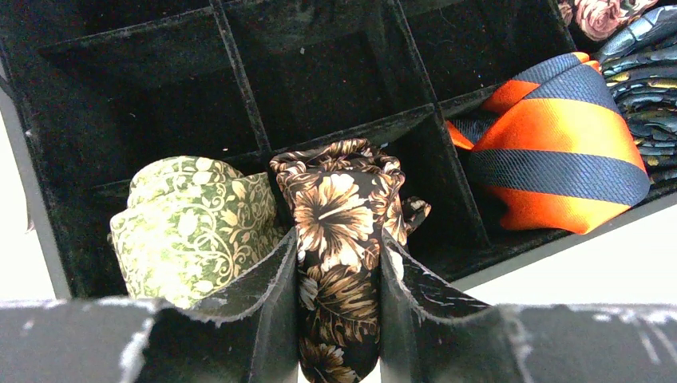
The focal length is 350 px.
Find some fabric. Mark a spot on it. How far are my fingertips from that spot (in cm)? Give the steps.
Where the fingertips would meet: at (339, 235), depth ≈ 14.9 cm
Fabric: at (556, 159), depth ≈ 14.5 cm
Forward = object depth − fingertip depth = 14.5 − 14.9 = -0.4 cm
Right of the fingertips ≈ 9.2 cm
Down from the fingertips ≈ -3.2 cm
Straight-line distance = √(forward² + right² + down²) = √((-0.4)² + 9.2² + (-3.2)²) = 9.7 cm
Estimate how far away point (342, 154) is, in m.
0.136
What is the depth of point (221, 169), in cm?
14.3
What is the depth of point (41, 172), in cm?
13.4
